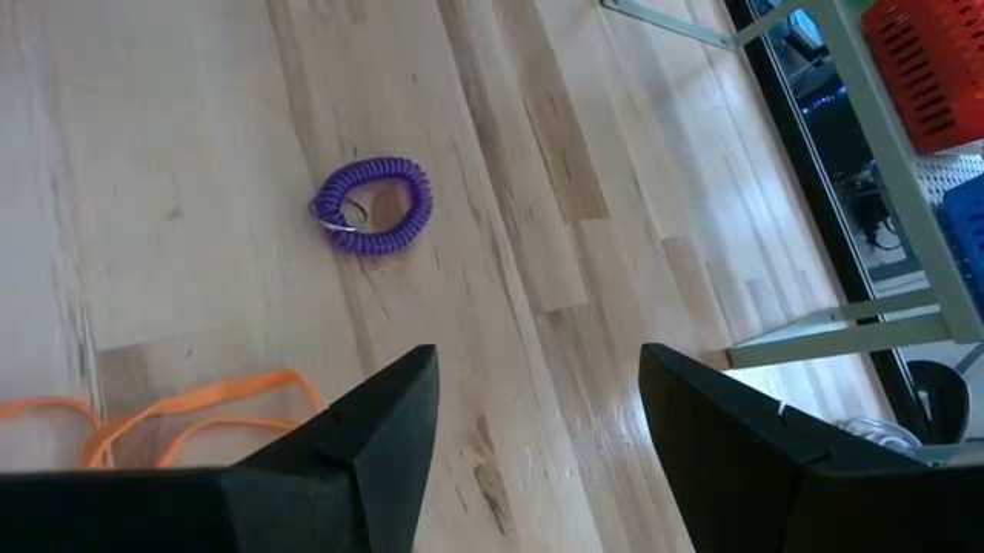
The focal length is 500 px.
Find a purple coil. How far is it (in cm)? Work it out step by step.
Position in the image: (366, 245)
Opposite edges: (354, 163), (397, 250)
Size in pixels = sqrt((397 - 354)**2 + (250 - 163)**2) = 97 px
Real size ~ 4.2 cm
Depth = focal length * real size / size in pixels = 500 * 4.2 / 97 = 21.6 cm
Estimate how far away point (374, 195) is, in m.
0.225
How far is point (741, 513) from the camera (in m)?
0.070
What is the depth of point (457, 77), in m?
0.279
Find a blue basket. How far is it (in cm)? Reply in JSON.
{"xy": [958, 200], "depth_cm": 24.4}
